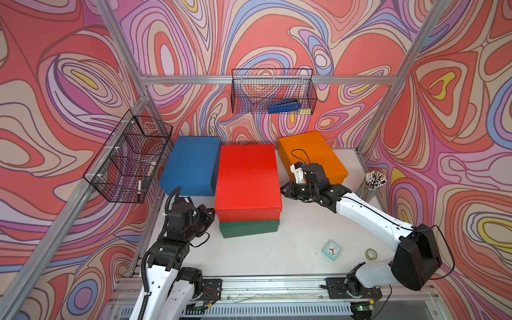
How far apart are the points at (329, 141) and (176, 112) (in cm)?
91.9
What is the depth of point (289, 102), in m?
0.89
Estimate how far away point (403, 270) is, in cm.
44.0
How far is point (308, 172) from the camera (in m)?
0.64
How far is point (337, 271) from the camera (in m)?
0.81
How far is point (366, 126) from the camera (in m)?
1.15
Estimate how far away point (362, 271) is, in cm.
62.3
